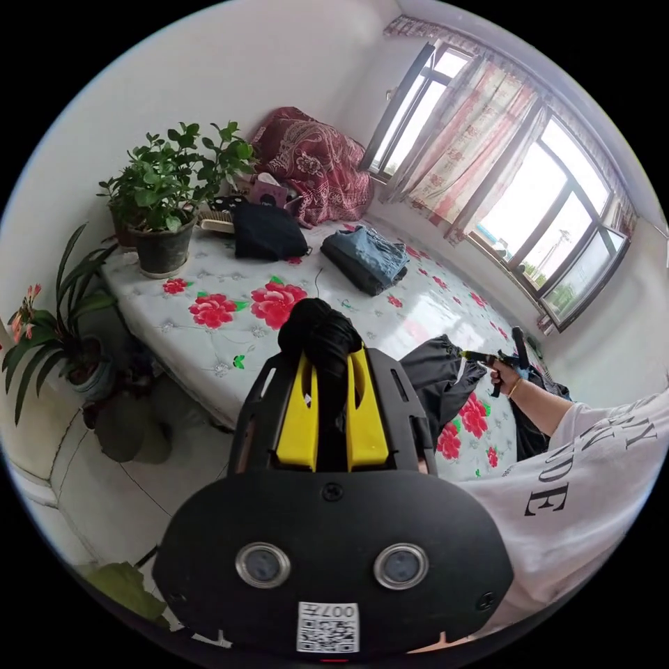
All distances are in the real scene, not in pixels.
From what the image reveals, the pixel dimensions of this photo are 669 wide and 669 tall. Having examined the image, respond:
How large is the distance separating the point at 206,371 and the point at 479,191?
87.53 inches

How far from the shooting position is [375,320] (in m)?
0.731

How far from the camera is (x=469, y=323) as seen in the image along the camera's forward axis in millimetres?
1119

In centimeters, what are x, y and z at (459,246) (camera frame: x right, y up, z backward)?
(124.7, 94.9, -163.0)

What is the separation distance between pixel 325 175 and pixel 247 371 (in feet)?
3.739

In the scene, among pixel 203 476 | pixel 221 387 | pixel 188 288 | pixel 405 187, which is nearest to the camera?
pixel 221 387

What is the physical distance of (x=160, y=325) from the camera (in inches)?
15.15

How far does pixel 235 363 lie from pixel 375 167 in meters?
2.175

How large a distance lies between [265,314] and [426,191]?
187.4 cm

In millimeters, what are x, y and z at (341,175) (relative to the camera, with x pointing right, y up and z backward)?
(29, 1105, -1054)

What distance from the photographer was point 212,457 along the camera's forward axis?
87.0 centimetres

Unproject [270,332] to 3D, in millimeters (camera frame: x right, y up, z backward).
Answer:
(-180, 22, -518)

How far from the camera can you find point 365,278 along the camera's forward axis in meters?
0.779

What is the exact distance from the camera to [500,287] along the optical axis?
1.683m

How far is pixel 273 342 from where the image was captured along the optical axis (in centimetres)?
49.9

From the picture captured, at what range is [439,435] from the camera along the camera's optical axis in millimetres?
507

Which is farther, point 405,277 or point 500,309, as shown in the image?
point 500,309

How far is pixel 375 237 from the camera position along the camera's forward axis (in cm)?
90.3

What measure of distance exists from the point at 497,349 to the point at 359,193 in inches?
65.25

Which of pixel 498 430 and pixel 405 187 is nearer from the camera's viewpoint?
pixel 498 430

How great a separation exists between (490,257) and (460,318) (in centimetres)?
119.5

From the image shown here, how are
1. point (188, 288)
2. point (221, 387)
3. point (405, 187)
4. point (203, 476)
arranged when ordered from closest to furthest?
point (221, 387), point (188, 288), point (203, 476), point (405, 187)

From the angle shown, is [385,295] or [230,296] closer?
[230,296]
